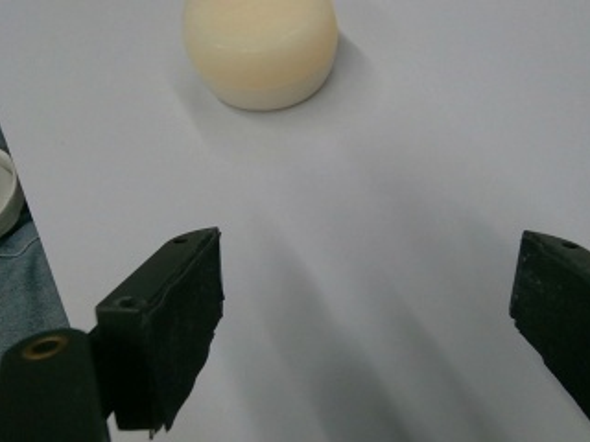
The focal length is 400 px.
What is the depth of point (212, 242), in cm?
8.6
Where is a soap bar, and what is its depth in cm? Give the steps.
Location: (262, 48)
Opposite edges: (188, 55), (334, 55)
Apparent size = 334 − 188 = 146 px
True size ≈ 6.0 cm
Depth = focal length × true size / apparent size = 400 × 6.0 / 146 = 16.4 cm
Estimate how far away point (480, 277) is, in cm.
13.9
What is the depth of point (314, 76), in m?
0.169
